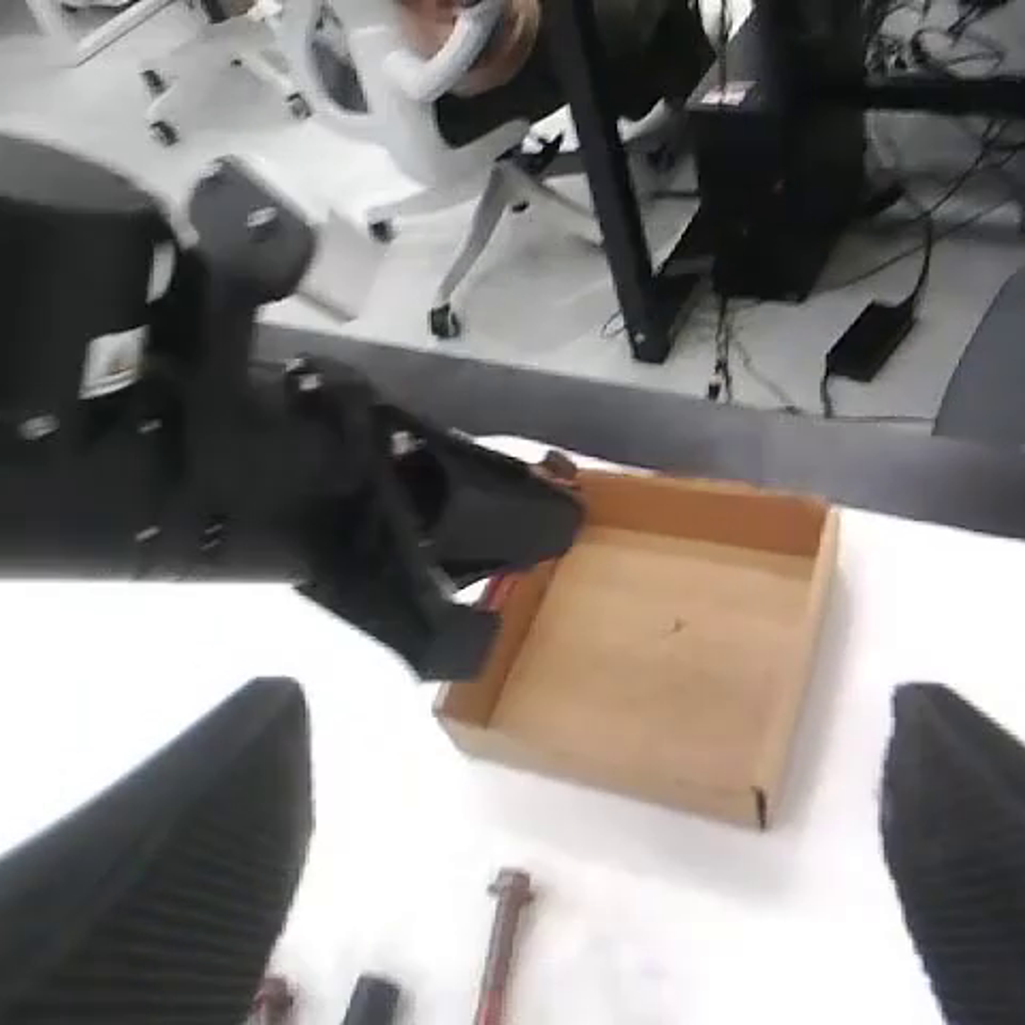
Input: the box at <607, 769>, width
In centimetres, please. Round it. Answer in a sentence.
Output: Edge to edge, the box at <607, 769> spans 16 centimetres.
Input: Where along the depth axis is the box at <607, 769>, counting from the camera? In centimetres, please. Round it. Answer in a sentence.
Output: From where the picture was taken, the box at <607, 769> is about 45 centimetres away.
